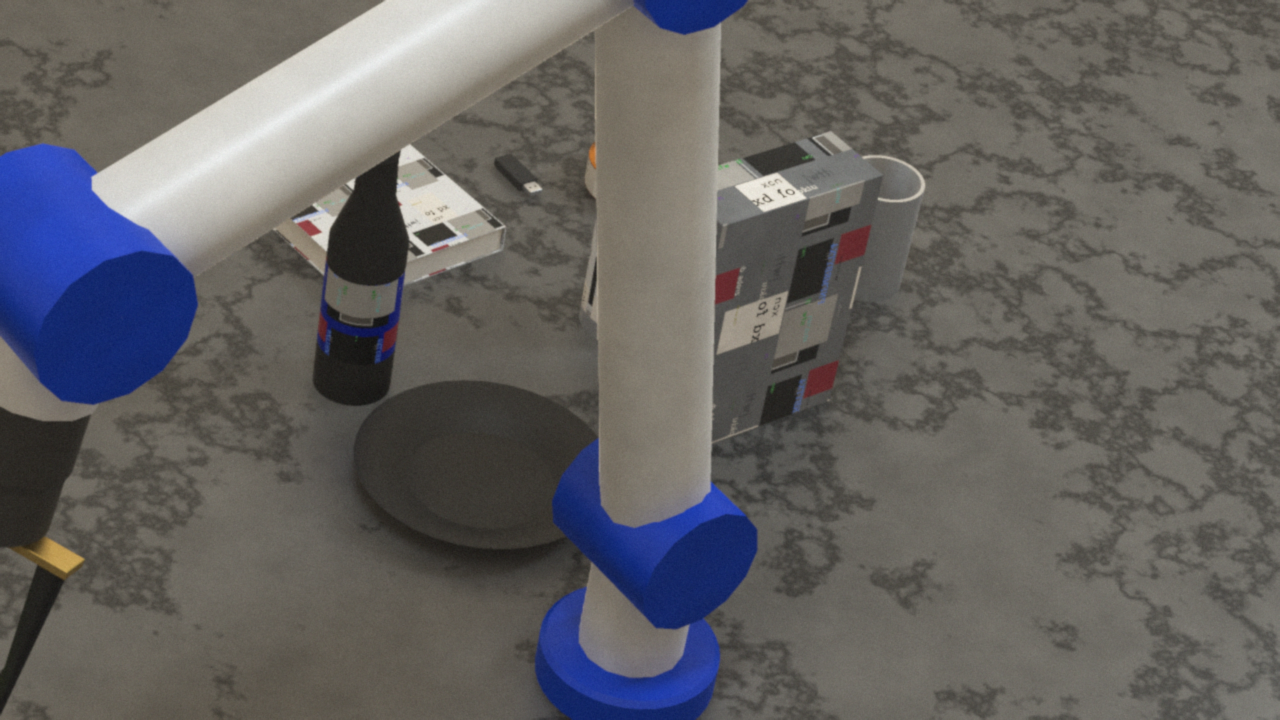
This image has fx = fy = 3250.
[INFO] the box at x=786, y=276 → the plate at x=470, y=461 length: 27 centimeters
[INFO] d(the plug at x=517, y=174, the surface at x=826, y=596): 54 centimeters
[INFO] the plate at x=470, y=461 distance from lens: 244 centimeters
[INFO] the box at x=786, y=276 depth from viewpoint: 244 centimeters
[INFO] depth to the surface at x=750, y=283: 241 centimeters
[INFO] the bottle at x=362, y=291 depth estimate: 241 centimeters
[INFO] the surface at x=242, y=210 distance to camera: 173 centimeters
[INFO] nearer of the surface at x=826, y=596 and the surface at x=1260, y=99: the surface at x=826, y=596
